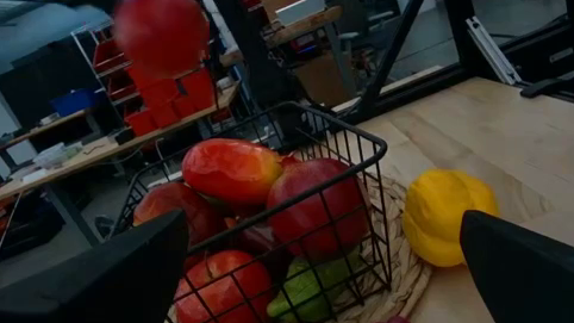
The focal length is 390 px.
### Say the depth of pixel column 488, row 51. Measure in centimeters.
66.9 centimeters

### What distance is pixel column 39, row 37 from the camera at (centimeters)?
460.2 centimeters

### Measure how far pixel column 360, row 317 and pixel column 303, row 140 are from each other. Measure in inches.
18.7 inches

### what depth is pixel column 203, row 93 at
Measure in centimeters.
225.7 centimeters

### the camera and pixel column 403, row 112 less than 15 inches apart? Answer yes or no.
no

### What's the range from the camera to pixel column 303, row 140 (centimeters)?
74.8 centimeters

